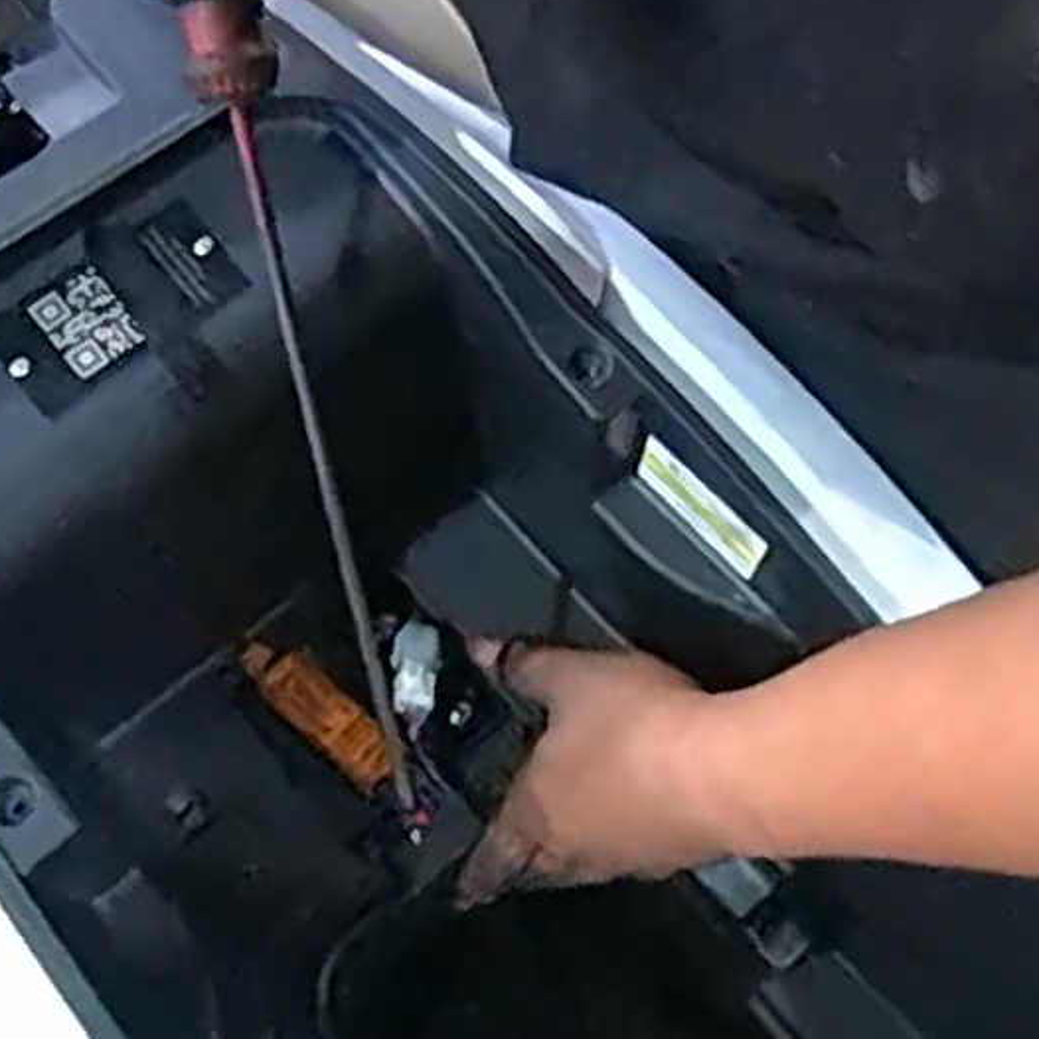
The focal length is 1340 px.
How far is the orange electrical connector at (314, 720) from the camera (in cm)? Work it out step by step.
Opposite edges: (251, 642), (390, 779)
Actual size ~ 8.6 cm
Size in pixels = sqrt((390 - 251)**2 + (779 - 642)**2) = 195 px
Depth = focal length * actual size / size in pixels = 1340 * 8.6 / 195 = 59.1 cm
